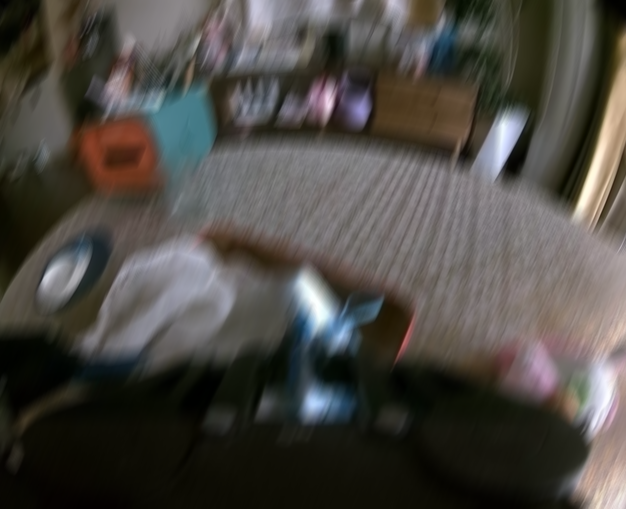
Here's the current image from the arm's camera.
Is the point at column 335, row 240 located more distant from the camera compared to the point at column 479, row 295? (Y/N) Y
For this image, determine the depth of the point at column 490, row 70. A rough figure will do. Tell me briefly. Approximately 1014 mm.
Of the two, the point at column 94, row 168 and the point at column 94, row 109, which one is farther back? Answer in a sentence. The point at column 94, row 109 lies farther out.
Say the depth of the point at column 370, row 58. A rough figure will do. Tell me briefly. 1352 mm from the camera.
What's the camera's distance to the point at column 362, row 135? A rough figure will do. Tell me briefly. 1509 mm or so.
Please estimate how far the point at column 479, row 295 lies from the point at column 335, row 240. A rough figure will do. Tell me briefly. Around 167 mm.
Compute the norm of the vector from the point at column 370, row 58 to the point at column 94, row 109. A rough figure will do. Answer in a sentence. I'd say 2133 mm.
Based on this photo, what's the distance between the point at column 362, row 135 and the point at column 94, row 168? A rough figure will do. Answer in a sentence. My estimate is 1440 mm.
